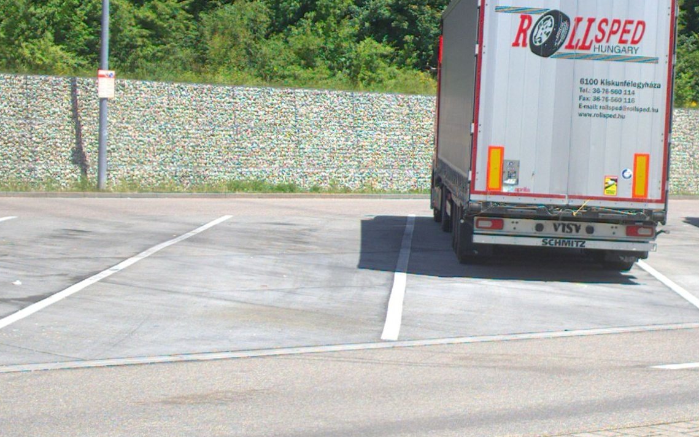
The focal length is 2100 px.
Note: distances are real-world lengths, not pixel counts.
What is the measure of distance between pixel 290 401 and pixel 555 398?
1768mm

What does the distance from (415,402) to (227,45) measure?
41203mm

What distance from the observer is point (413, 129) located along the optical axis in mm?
55494

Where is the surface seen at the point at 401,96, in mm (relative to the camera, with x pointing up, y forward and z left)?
(3185, 55382, -1369)

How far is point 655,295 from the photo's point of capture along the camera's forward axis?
84.5ft

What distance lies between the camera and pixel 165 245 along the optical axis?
99.4 feet

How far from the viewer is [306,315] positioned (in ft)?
69.2

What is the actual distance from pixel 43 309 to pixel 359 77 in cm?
3770

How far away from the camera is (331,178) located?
53.3m

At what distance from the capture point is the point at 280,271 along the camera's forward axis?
2634 cm

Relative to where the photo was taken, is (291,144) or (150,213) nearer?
(150,213)

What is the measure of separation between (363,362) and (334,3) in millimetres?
41237

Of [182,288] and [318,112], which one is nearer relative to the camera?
[182,288]

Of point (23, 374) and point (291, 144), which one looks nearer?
point (23, 374)

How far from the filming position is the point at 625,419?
12.8m

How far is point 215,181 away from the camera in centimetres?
5073

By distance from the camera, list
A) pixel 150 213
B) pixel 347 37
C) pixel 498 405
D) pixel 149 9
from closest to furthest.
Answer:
1. pixel 498 405
2. pixel 150 213
3. pixel 149 9
4. pixel 347 37

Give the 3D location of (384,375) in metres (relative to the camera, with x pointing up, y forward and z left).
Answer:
(-1.17, 15.72, -0.26)

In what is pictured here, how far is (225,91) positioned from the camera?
169 feet

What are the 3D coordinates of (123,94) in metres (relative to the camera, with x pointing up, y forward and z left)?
(2.79, 48.08, 5.14)

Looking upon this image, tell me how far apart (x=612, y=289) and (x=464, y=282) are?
183 centimetres

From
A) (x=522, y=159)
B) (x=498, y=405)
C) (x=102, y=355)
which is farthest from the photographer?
(x=522, y=159)

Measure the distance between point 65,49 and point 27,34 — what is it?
98cm
